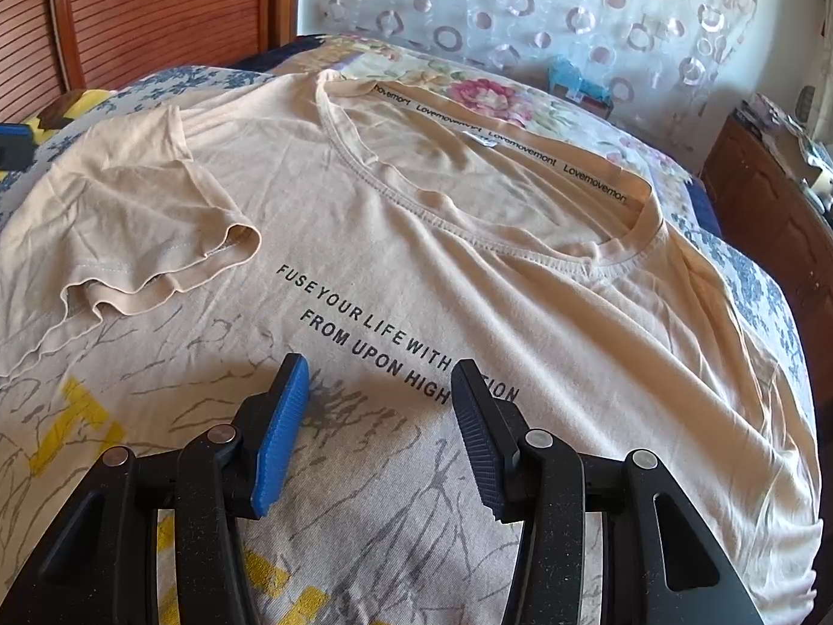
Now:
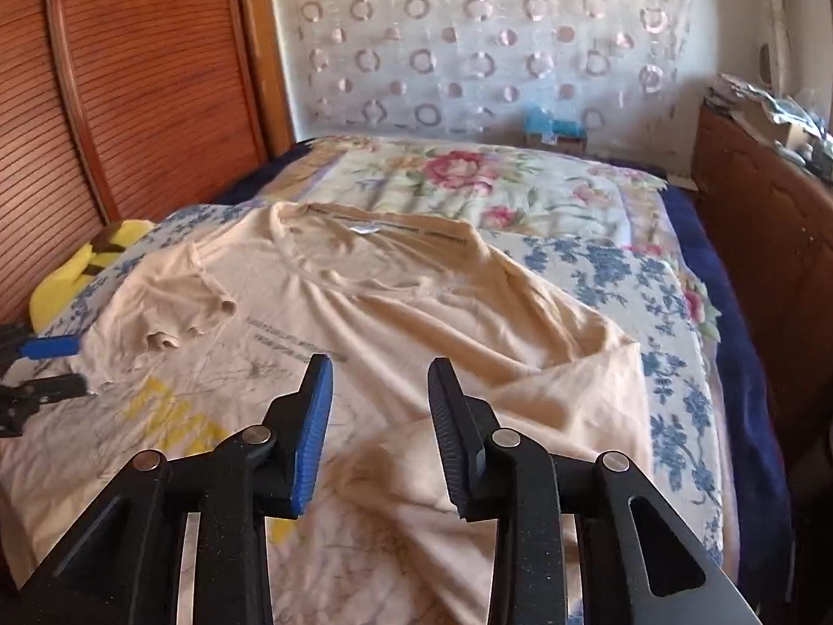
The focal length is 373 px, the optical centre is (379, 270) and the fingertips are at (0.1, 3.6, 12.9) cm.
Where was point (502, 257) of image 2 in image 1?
[685, 243]
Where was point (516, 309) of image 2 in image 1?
[703, 324]
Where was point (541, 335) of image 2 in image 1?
[729, 369]
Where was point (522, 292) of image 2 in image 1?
[711, 302]
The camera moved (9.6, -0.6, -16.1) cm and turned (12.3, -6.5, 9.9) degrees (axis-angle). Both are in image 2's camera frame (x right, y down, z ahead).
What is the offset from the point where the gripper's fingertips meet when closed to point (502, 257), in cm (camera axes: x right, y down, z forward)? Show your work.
In image 1: (685, 243)
Lens distortion: too large to triangulate
Depth by eye ≈ 31.5 cm
Right of the camera ≈ 10.8 cm
Down from the camera ≈ -1.1 cm
Offset = (right, down, depth) − fingertips = (10.8, -1.1, 31.5) − (0.1, 3.6, 12.9) = (10.7, -4.7, 18.6) cm
Between the fingers? no
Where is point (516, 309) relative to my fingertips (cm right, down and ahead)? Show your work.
In image 1: (703, 324)
Lens distortion: too large to triangulate
Depth by eye ≈ 28.1 cm
Right of the camera ≈ 10.9 cm
Down from the camera ≈ 3.2 cm
Offset = (right, down, depth) − fingertips = (10.9, 3.2, 28.1) − (0.1, 3.6, 12.9) = (10.8, -0.4, 15.2) cm
Between the fingers? no
